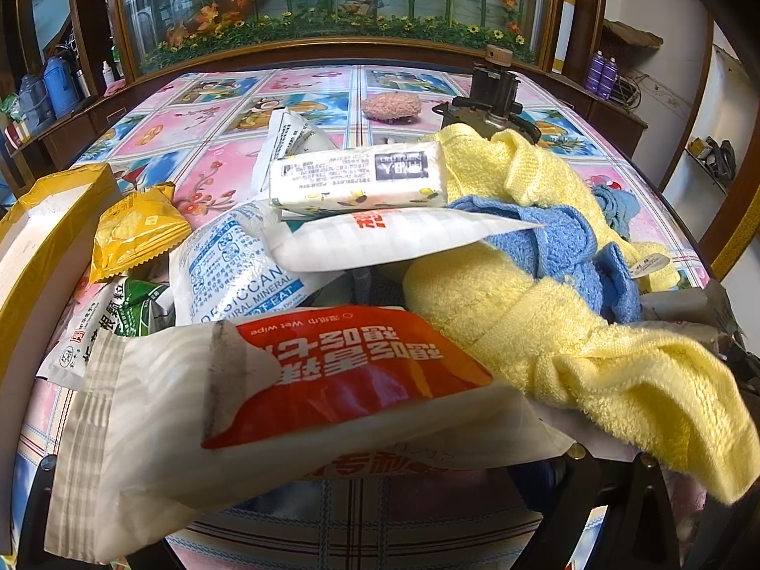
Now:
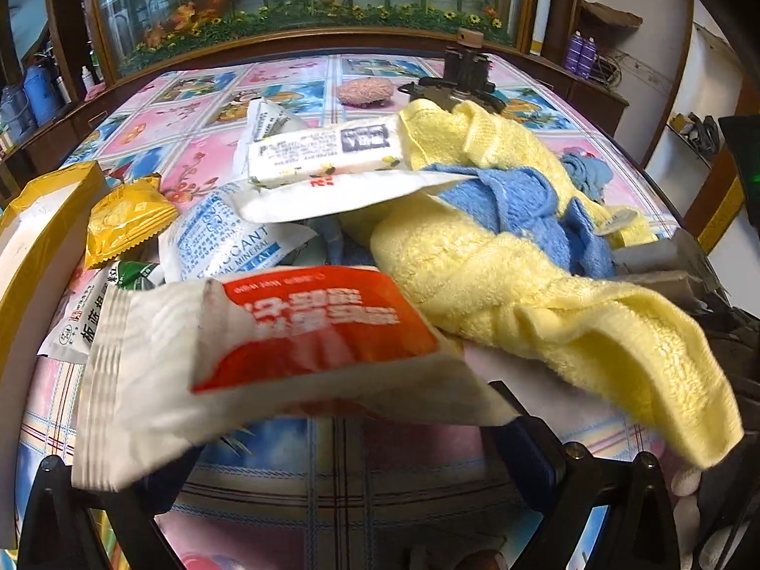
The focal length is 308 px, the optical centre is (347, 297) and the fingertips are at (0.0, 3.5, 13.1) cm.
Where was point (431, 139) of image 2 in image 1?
[468, 168]
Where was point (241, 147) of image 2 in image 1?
[261, 159]
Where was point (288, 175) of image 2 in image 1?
[314, 200]
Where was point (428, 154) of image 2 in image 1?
[462, 184]
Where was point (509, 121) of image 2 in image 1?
[549, 153]
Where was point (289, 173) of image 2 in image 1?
[315, 198]
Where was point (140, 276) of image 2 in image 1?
[148, 299]
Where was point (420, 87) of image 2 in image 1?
[453, 108]
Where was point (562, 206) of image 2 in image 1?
[599, 249]
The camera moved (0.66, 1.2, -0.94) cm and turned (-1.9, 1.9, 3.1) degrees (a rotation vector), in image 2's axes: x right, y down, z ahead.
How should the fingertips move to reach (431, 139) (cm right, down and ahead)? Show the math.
Same point in image 1: (468, 168)
Lens distortion: too large to triangulate
Depth by eye ≈ 13.2 cm
Right of the camera ≈ 4.1 cm
Down from the camera ≈ -7.7 cm
Offset = (right, down, depth) − fingertips = (4.1, -7.7, 13.2) − (0.0, 3.5, 13.1) = (4.1, -11.2, 0.1) cm
Would closing now pinch that exact spot? no
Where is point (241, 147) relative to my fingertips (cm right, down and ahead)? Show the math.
Same point in image 1: (261, 159)
Lens distortion: too large to triangulate
Depth by eye ≈ 18.3 cm
Right of the camera ≈ -7.3 cm
Down from the camera ≈ -10.2 cm
Offset = (right, down, depth) − fingertips = (-7.3, -10.2, 18.3) − (0.0, 3.5, 13.1) = (-7.3, -13.7, 5.2) cm
Would closing now pinch that exact spot? no
